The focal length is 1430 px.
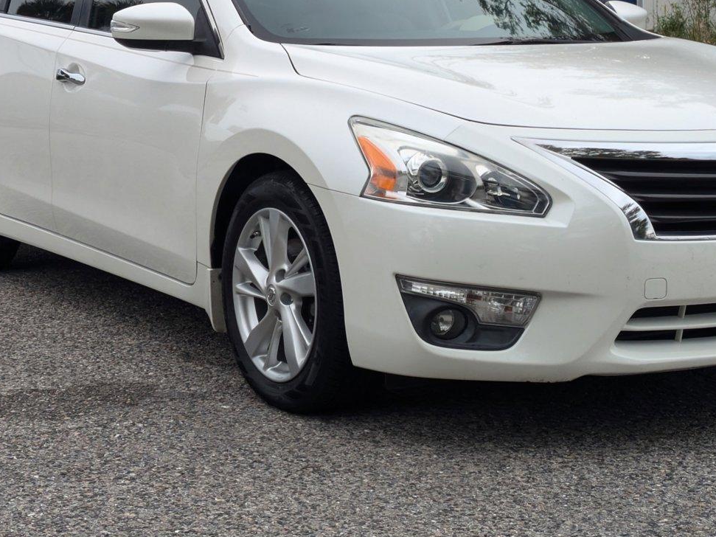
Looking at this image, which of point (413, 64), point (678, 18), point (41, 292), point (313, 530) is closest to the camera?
point (313, 530)

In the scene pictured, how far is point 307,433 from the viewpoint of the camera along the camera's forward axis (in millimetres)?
4282

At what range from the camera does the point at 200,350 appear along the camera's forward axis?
5.32 meters

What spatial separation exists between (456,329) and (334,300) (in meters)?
0.39

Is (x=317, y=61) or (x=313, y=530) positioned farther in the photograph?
(x=317, y=61)

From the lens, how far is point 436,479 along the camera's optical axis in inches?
153

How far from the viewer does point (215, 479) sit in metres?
3.92

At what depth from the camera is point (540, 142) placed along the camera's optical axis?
3.86m

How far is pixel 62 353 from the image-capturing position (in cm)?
531

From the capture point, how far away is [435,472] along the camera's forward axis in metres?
3.95

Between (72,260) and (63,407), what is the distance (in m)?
2.43

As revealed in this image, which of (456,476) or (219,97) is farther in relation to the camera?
(219,97)

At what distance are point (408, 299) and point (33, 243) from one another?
2.51 metres

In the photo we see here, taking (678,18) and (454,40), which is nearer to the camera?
(454,40)

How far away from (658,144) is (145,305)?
283cm

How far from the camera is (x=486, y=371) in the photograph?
3.96 metres

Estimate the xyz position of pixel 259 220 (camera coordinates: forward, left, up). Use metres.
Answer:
(4.44, 0.31, 0.15)

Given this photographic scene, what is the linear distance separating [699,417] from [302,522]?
4.76ft

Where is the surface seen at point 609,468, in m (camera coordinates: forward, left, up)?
(3.94, -0.69, -0.55)

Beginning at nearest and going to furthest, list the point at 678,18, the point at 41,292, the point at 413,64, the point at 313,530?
the point at 313,530 → the point at 413,64 → the point at 41,292 → the point at 678,18

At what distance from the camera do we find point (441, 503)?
3.72 m

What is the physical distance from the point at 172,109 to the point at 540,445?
172cm

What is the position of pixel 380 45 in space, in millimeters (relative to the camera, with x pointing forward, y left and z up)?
(4672, -75, 733)
